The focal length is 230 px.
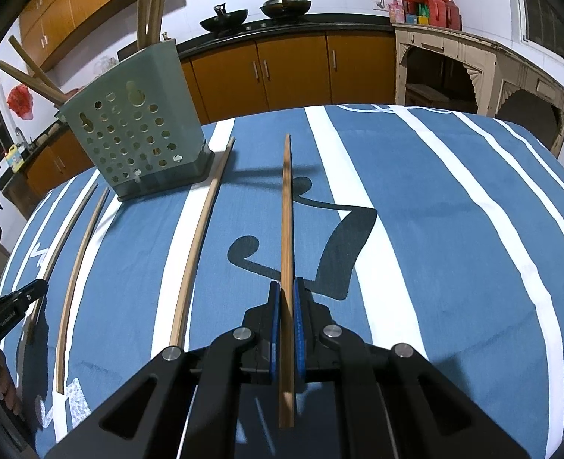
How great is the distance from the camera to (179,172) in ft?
0.694

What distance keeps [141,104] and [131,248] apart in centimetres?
12.7

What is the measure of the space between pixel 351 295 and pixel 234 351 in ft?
0.254

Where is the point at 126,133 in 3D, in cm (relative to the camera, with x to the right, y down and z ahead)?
(-14.8, -9.0, 16.7)

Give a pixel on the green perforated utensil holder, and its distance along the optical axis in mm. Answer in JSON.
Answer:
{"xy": [138, 137], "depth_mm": 173}

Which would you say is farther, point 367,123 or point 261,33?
point 261,33

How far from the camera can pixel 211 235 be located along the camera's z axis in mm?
169

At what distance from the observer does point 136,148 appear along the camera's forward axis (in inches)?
7.17

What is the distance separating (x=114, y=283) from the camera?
0.500 ft

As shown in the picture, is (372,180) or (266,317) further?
(372,180)

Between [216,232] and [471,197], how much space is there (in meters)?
0.223

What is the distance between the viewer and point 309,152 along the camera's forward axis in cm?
22.3

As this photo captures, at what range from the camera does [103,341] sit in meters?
0.118

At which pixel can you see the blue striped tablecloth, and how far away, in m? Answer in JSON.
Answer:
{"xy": [455, 249], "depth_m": 0.127}

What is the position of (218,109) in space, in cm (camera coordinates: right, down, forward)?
(-38.5, -72.5, 122.1)

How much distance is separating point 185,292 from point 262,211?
0.083m

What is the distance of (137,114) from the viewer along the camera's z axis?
6.09 inches

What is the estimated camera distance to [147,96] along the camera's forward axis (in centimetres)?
14.3

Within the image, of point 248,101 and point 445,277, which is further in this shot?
point 248,101
